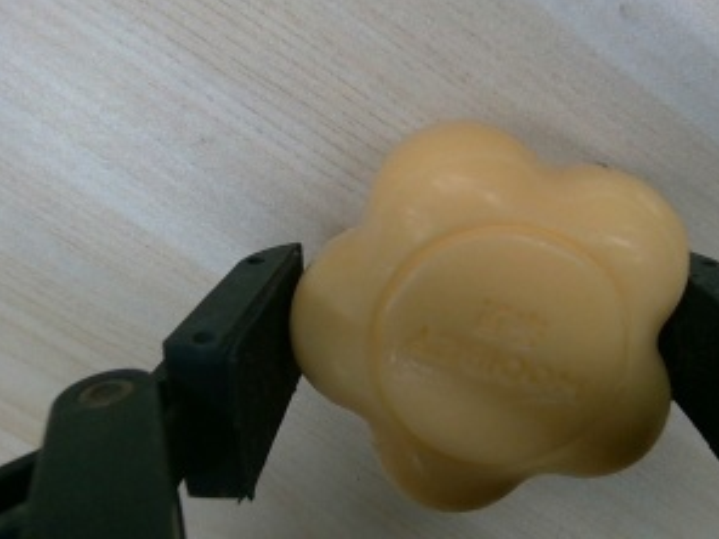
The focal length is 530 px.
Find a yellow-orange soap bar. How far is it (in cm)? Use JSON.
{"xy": [484, 302], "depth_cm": 7.2}
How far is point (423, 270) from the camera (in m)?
0.072
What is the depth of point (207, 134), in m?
0.112
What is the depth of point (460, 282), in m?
0.072
